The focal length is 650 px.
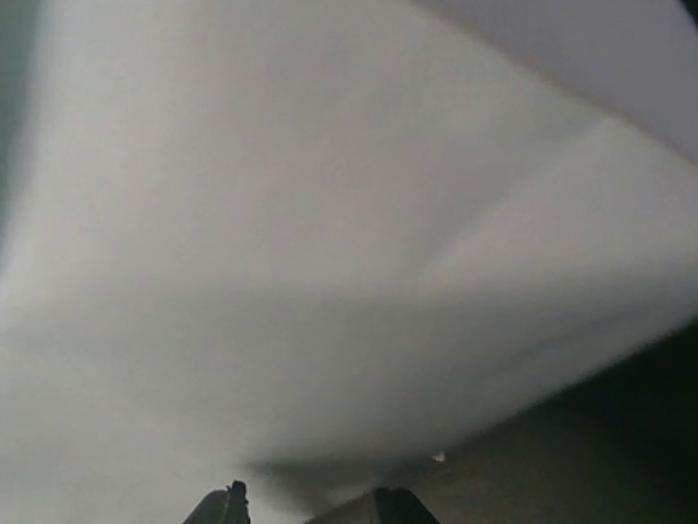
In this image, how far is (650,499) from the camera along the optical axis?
109 millimetres

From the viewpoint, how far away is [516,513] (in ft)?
0.400

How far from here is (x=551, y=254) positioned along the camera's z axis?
8.3 cm

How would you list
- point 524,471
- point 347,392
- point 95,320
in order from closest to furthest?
point 95,320, point 347,392, point 524,471

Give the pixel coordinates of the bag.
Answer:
(264,213)

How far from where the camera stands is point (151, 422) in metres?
0.099

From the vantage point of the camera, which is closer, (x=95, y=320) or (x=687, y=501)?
(x=95, y=320)

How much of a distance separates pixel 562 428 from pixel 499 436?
0.041ft

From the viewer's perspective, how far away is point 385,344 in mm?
93

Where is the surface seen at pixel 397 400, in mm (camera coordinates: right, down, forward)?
(8, 23, 108)

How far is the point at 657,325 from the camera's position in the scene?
10.1 cm

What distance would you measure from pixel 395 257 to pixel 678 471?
6.4 centimetres

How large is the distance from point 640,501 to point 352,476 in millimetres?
53

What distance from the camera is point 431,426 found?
0.391 feet

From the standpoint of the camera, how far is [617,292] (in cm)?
9.0

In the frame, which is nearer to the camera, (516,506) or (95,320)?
(95,320)

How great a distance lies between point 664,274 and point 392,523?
0.158 ft

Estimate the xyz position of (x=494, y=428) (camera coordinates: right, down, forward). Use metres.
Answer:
(0.028, 0.032, 0.127)
